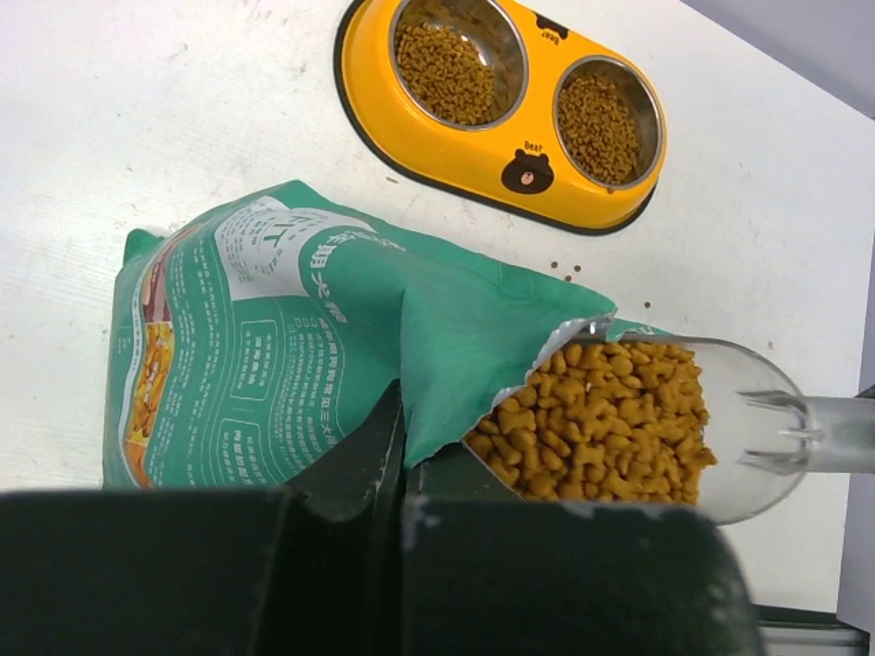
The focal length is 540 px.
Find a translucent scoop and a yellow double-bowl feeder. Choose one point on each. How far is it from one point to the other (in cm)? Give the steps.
Translucent scoop: at (763, 457), depth ≈ 17.7 cm
Yellow double-bowl feeder: at (512, 163), depth ≈ 50.7 cm
Offset in the image plane ≈ 20.5 cm
Depth offset = 50.7 - 17.7 = 33.0 cm
Total distance = √(offset in the image plane² + depth offset²) = √(20.5² + 33.0²) = 38.8 cm
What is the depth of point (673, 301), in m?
0.623
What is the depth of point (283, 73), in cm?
47.3
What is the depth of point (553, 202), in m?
0.544
